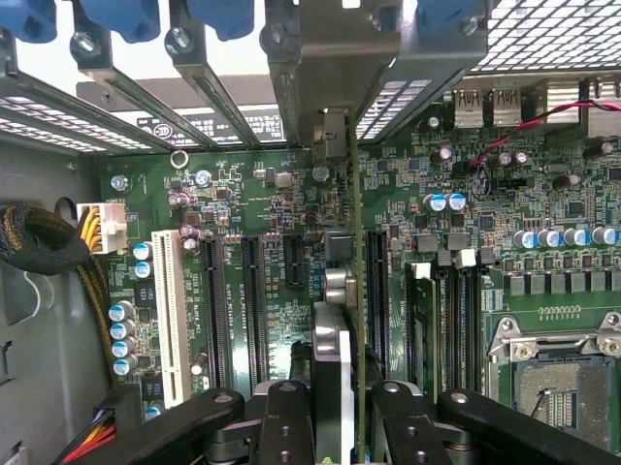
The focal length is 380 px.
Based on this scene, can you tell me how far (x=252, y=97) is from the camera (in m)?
0.113

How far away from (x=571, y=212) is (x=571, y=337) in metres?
0.065

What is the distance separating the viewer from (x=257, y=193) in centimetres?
19.1

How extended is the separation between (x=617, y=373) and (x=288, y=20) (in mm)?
234

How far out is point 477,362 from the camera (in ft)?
0.643

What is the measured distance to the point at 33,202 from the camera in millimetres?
153

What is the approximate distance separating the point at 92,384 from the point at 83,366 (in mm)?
11

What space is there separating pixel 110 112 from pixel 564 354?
23.2 cm

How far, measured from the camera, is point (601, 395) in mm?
198

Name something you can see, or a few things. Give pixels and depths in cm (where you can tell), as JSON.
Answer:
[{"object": "CPU socket", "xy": [558, 377], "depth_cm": 19.7}, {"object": "gpu", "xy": [330, 333]}, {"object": "metal end bracket", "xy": [340, 68], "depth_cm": 9.0}]

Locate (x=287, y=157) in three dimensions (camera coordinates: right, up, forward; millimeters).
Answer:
(-11, 40, 190)

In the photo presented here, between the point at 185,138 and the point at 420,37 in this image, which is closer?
the point at 420,37

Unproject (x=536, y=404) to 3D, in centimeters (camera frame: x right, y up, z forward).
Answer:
(11.9, -8.8, 19.8)

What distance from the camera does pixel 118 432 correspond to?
0.572ft

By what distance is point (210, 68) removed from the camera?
8.6cm

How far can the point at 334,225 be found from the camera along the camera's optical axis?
0.192 meters

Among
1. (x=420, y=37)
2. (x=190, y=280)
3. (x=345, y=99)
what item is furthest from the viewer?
(x=190, y=280)

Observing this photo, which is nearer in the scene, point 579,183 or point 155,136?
point 155,136
